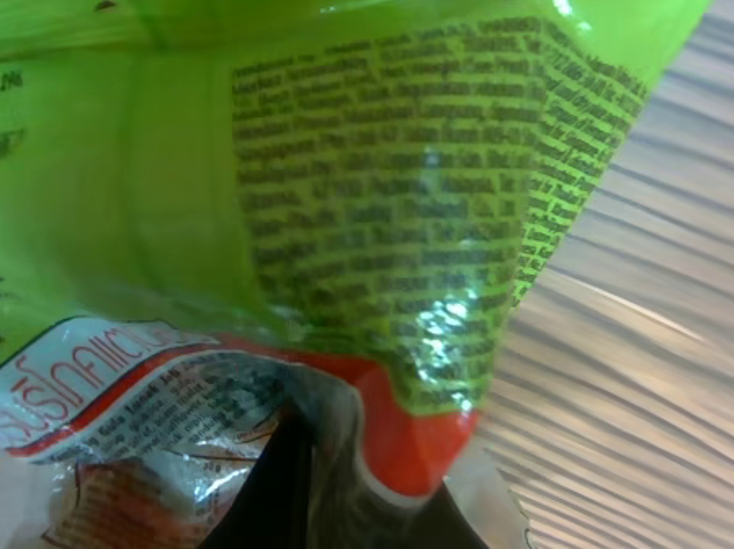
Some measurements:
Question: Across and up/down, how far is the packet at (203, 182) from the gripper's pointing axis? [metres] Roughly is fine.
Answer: left 0.02 metres, then up 0.04 metres

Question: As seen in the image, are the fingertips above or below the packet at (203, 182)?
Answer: below

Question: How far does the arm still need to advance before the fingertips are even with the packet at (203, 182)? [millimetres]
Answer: around 15 millimetres

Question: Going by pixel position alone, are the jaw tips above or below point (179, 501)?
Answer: above

